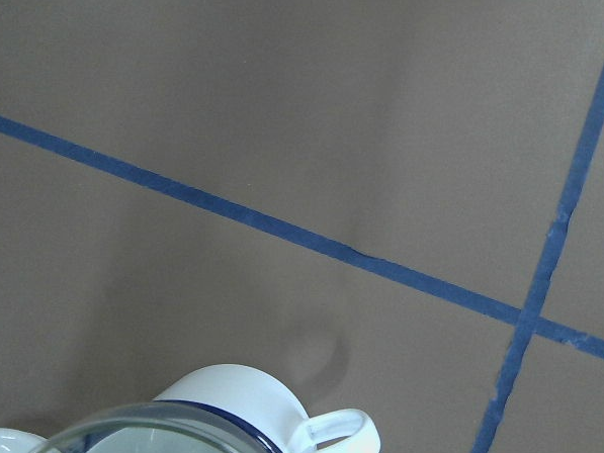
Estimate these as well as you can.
**I want to know how far the surface at column 523, row 133 is from the camera.
A: 10.3in
B: 5.2in**
A

**I want to know how far the surface at column 17, row 394 is from the camera.
A: 4.3in
B: 6.8in
C: 2.7in
D: 10.9in**
D

**I want to know how far the surface at column 52, row 298 is from the camera.
A: 5.8in
B: 3.1in
C: 11.0in**
C

**I want to know how far the surface at column 412, row 22 is from the camera.
A: 10.7in
B: 23.5in
C: 4.9in
D: 2.2in**
A

